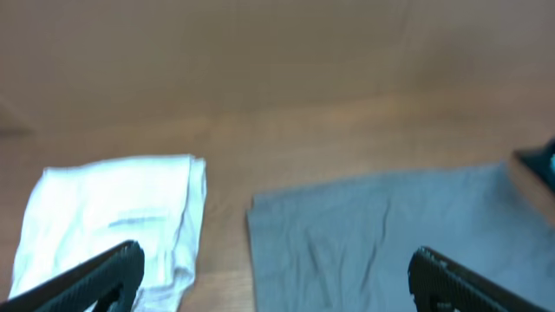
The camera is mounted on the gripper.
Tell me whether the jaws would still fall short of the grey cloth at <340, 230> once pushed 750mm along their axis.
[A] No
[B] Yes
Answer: [A]
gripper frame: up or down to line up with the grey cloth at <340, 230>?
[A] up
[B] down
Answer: [B]
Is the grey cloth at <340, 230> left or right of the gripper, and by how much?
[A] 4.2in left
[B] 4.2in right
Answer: [B]
